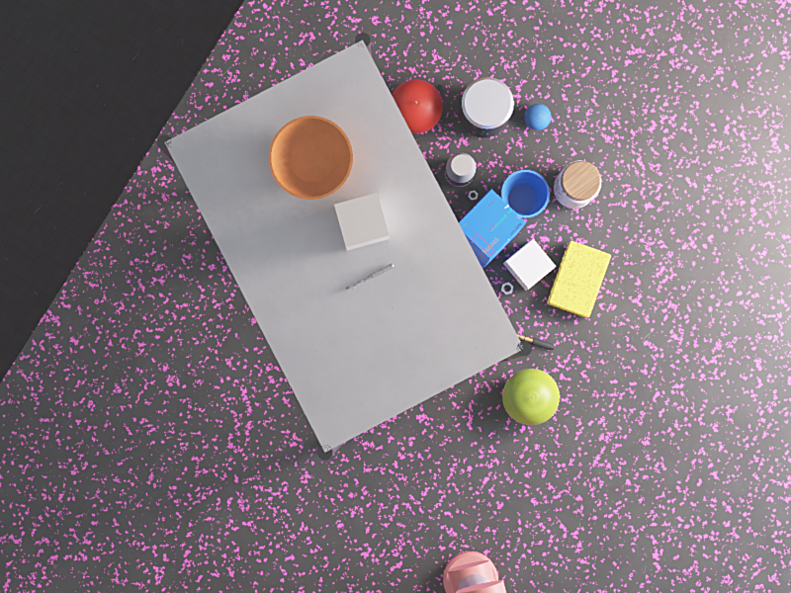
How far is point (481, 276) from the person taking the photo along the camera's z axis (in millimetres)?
2258

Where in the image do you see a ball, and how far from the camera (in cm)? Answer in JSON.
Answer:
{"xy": [537, 117], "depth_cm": 283.3}

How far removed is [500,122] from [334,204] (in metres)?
0.565

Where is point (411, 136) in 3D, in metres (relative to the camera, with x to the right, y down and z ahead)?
(0.019, -0.186, 2.265)

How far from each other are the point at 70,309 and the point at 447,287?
0.808 m

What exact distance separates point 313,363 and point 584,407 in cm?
71.1

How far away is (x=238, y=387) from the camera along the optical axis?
9.360 ft

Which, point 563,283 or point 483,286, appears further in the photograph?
point 563,283

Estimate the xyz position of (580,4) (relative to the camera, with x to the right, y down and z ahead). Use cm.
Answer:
(27.5, -43.4, 288.0)

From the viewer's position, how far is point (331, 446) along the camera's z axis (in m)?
2.248

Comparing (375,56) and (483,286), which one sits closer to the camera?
(483,286)

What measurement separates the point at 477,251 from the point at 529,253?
4.95 inches

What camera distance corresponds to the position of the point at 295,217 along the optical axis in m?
2.261

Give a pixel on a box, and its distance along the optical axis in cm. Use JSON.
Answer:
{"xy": [490, 226], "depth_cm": 265.7}

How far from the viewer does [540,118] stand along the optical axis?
9.296 feet

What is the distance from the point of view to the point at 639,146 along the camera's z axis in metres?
2.870

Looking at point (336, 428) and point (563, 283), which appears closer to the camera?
point (336, 428)

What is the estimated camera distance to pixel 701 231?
2.865 meters

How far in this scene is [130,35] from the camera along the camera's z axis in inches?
150.15
